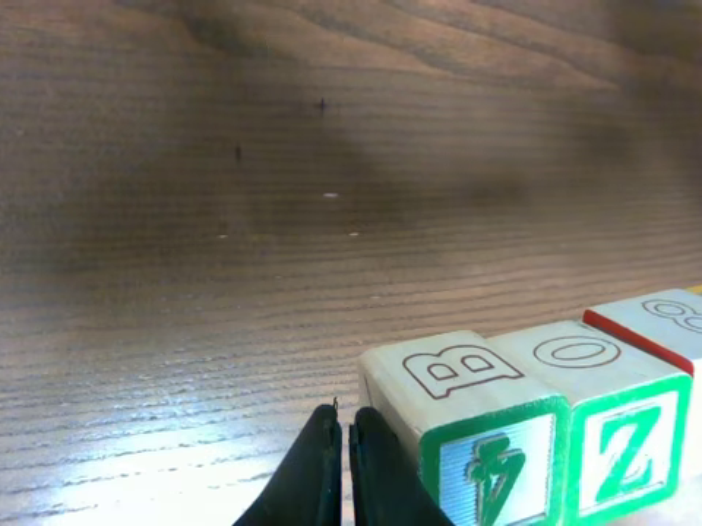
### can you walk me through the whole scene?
a row of pale toy blocks with characters on them sits at the lower right of a dark brown wood-grain surface, running off the edge of the view. dark gripper fingers poke in from the bottom, right beside the nearest block. most of the surface is otherwise empty, with a bright patch of glare at the lower left.

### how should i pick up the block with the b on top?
grip opposite sides gently, don't bump its neighbour

### Report the depth value at the spot at (60, 284).
0.152m

### Camera distance of the green-faced end block at (492, 460)?
0.080m

### Based on this photo, what's the distance between the spot at (220, 56) and the green-faced end block at (492, 460)?
0.160m

### Which is more close to camera, the spot at (220, 56) or the spot at (35, 441)?
the spot at (35, 441)

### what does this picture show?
a close-up of a dark gripper next to a row of lettered toy blocks on a wooden tabletop.

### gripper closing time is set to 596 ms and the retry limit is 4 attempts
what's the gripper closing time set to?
596 ms

